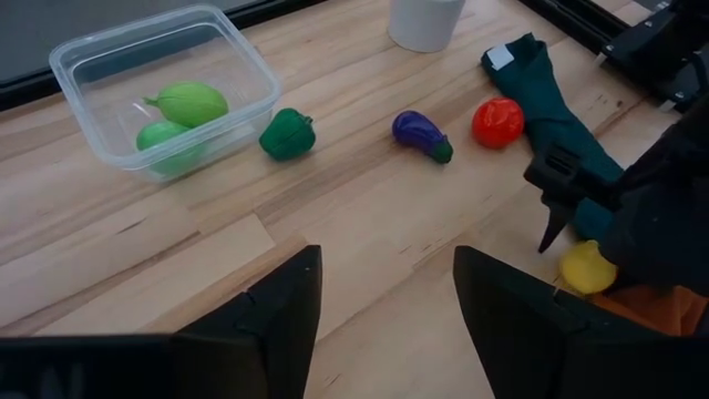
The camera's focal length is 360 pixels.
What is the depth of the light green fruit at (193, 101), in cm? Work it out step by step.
True size ~ 5.8 cm
Edge pixels: (162, 114), (218, 92)
Apparent size = sqrt((218 - 162)**2 + (114 - 92)**2) = 60 px
Depth = focal length * true size / apparent size = 360 * 5.8 / 60 = 34.8 cm
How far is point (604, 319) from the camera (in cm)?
6.2
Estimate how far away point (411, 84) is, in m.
0.463
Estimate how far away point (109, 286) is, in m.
0.304
